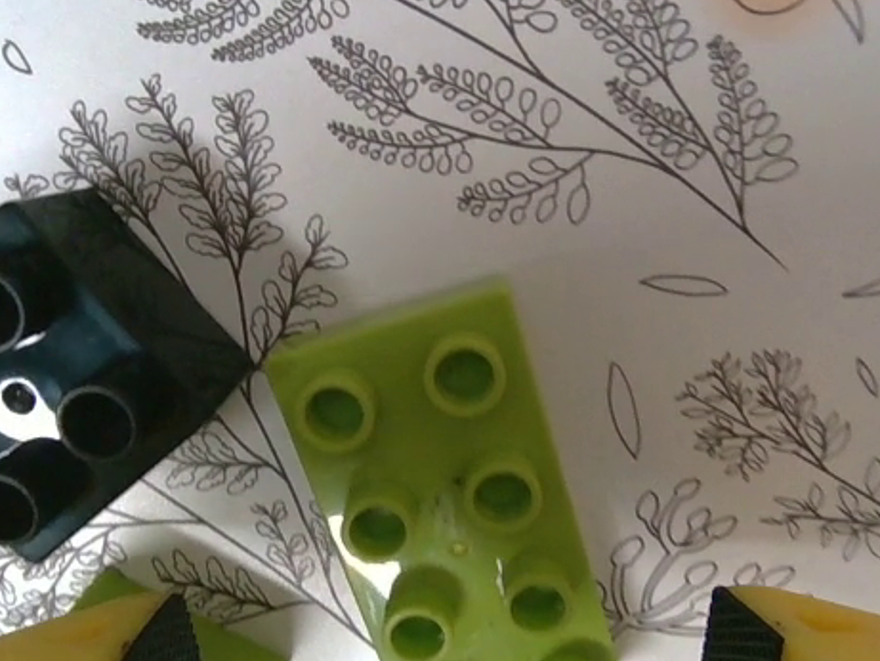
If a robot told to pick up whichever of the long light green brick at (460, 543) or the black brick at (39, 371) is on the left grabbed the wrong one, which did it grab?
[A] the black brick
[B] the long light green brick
B

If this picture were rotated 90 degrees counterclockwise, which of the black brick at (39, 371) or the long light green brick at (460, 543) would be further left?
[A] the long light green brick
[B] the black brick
B

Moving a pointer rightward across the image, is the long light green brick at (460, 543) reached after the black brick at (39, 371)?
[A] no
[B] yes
B

